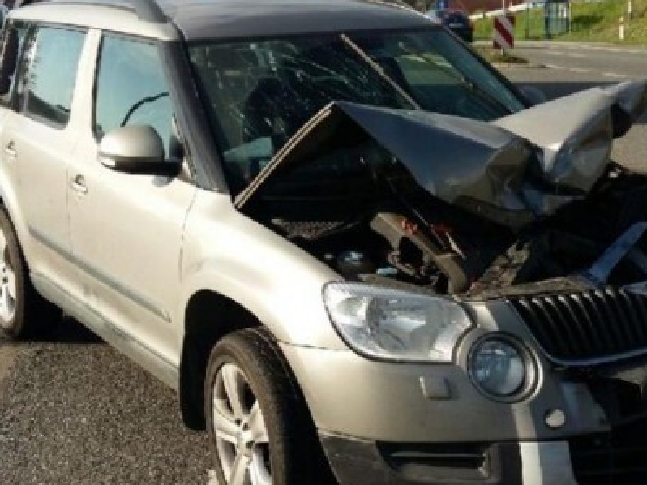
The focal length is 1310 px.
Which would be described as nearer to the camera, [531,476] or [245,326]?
[531,476]

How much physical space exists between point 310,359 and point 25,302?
3.06 m

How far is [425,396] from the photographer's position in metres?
3.67

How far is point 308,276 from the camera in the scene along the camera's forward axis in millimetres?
3963

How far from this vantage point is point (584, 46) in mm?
49436

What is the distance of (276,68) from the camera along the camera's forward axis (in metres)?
5.18

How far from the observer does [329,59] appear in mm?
5321

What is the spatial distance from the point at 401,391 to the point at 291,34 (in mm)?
2115

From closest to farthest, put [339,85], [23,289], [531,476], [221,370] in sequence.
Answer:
[531,476], [221,370], [339,85], [23,289]

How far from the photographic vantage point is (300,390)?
3.97m

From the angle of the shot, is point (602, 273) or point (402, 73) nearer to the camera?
point (602, 273)

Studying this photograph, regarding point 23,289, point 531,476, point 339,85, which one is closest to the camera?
point 531,476

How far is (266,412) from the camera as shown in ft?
13.0

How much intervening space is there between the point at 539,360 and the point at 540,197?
76 cm

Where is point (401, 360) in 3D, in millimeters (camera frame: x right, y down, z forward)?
(220, 335, 3705)

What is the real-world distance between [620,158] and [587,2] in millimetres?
64100

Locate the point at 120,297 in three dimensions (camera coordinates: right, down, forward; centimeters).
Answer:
(-79, 22, 520)

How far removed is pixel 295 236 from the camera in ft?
14.0

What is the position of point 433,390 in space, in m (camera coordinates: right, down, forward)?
(0.31, 0.41, 3.66)

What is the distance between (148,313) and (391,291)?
4.59 ft

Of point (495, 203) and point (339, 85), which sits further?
point (339, 85)

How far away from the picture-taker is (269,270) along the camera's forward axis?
13.4 feet

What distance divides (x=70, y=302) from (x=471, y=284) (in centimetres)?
252
